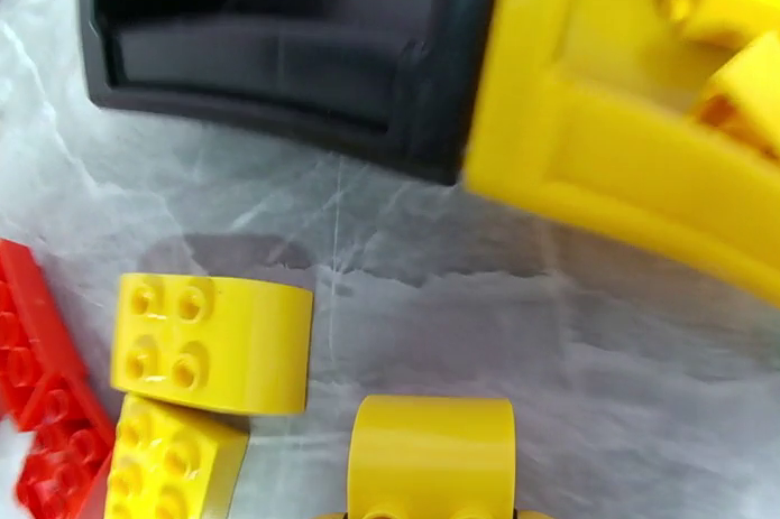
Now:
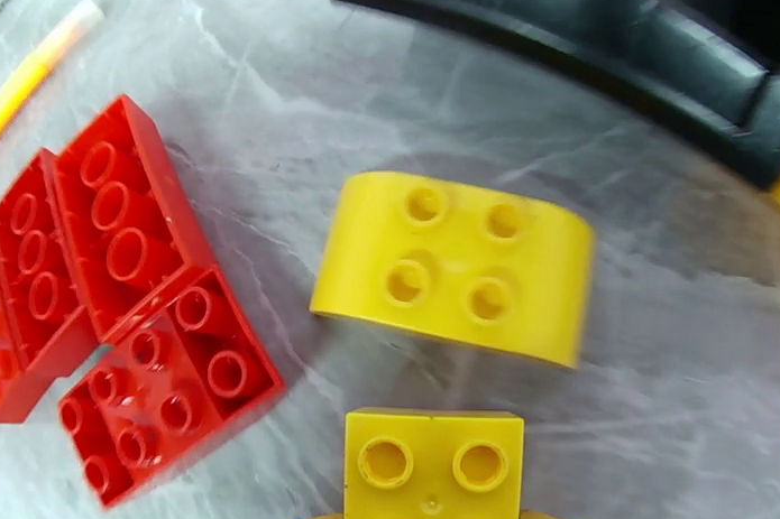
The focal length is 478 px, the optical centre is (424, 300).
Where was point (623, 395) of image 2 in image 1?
[350, 408]
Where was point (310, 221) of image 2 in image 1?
[116, 286]
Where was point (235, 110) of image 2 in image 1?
[72, 201]
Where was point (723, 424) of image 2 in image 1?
hidden
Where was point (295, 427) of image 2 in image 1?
hidden
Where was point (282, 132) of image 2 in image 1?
[98, 216]
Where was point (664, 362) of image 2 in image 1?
[392, 374]
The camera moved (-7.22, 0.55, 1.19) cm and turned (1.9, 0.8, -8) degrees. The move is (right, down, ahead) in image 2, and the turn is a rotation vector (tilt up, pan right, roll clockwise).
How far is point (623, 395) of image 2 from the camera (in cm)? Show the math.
Match in image 1: (350, 408)
Lens distortion: too large to triangulate
Estimated depth ≈ 10.5 cm
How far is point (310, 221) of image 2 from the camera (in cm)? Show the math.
Match in image 1: (116, 286)
Lens distortion: too large to triangulate
Estimated depth ≈ 11.7 cm
